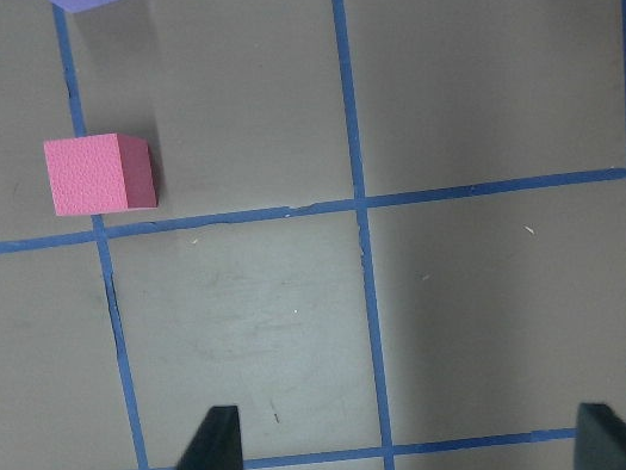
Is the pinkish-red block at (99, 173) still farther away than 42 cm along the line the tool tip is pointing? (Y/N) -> N
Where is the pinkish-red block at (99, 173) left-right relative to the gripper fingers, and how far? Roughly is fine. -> 0.23 m to the left
